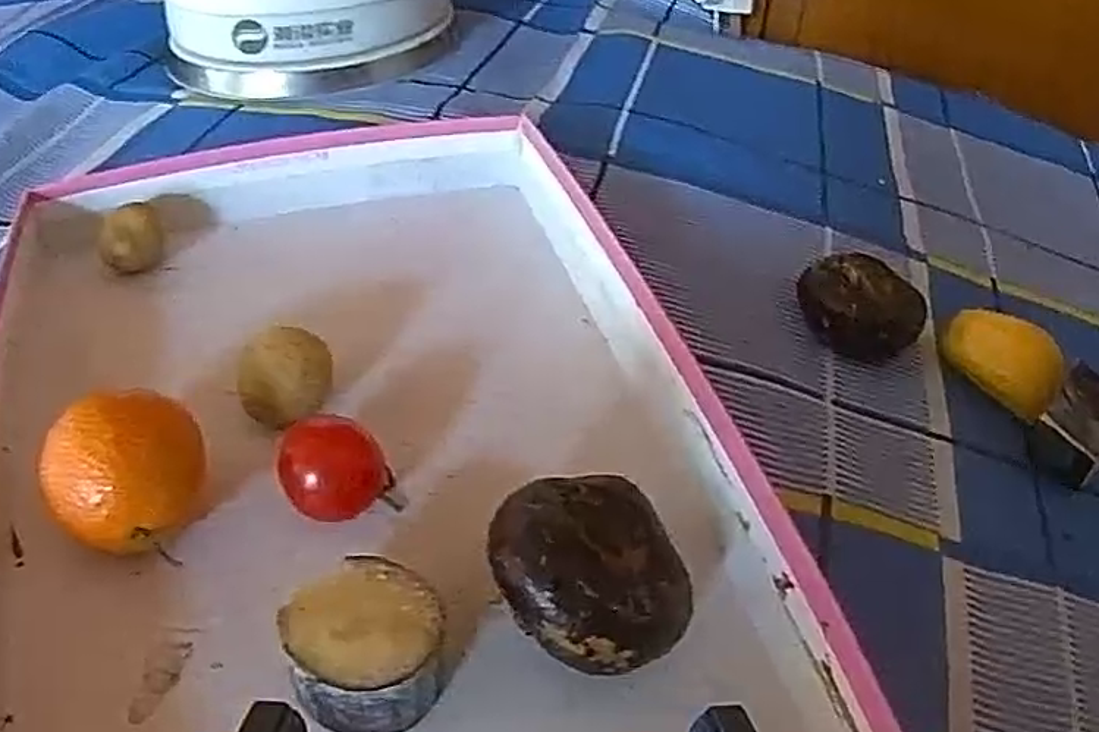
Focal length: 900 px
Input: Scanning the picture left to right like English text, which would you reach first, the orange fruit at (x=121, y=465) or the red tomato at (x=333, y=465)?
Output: the orange fruit
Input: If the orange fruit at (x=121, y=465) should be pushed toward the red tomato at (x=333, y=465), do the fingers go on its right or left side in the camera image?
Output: left
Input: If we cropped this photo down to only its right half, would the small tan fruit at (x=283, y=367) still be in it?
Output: no
